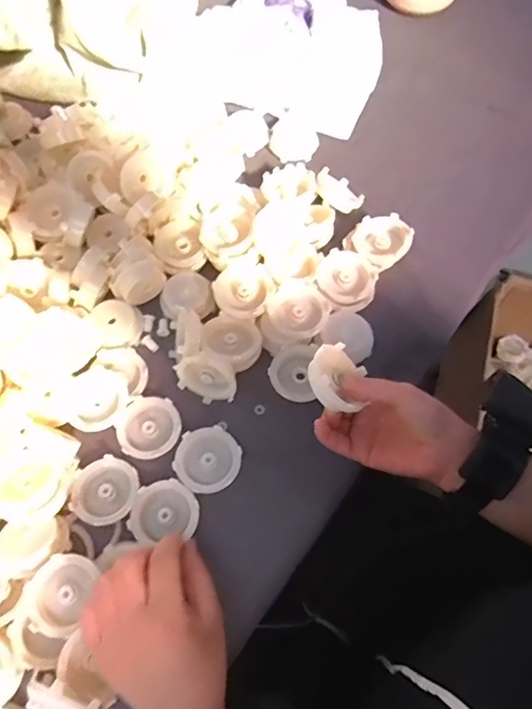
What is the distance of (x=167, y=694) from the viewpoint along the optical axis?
11.74 inches

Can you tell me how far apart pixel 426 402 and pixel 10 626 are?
346 mm

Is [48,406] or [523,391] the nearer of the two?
[523,391]

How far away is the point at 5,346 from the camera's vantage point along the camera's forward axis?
425mm

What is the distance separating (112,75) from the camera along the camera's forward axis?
1.969 ft

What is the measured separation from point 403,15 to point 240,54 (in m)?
0.236

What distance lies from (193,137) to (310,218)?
172 millimetres

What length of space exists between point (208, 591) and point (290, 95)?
1.777 feet

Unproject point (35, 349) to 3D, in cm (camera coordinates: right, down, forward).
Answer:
(-19.7, -0.4, 43.5)

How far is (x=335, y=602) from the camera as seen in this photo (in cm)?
54.4

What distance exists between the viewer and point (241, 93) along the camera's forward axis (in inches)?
23.61

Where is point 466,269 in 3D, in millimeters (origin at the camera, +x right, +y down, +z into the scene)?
(205, -88, 519)

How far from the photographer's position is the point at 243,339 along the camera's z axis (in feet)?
1.545

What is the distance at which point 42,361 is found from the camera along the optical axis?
0.438 m

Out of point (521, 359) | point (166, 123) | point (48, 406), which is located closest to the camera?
point (48, 406)

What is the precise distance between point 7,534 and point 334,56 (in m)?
0.615

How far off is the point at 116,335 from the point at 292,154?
0.955 feet

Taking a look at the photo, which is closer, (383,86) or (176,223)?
(176,223)

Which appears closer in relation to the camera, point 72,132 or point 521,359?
point 72,132

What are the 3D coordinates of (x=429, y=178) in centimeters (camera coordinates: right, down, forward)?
(17.6, -18.9, 54.6)

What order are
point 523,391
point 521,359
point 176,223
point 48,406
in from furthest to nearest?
point 521,359, point 176,223, point 48,406, point 523,391

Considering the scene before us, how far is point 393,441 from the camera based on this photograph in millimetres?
383

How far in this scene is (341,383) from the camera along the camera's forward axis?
0.378 metres
